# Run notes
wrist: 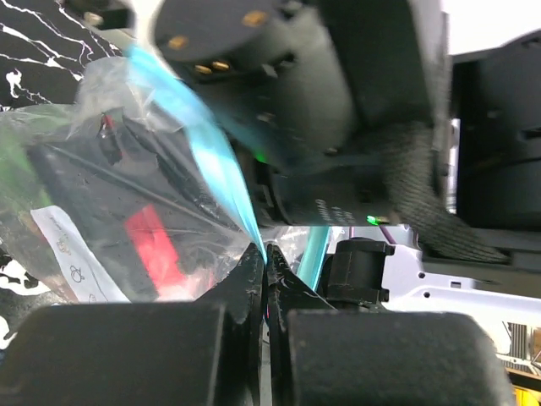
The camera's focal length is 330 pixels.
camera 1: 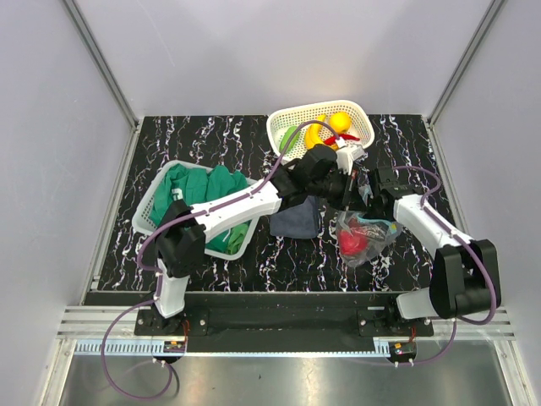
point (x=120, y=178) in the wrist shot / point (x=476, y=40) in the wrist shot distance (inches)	18.7
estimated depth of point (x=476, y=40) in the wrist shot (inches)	16.6
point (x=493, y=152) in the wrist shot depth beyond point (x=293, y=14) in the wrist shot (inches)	1.5
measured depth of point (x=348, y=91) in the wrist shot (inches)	3.3
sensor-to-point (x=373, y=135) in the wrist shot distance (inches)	3.8
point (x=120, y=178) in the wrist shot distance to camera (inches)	6.0
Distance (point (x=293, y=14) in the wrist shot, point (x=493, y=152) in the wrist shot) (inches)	3.1
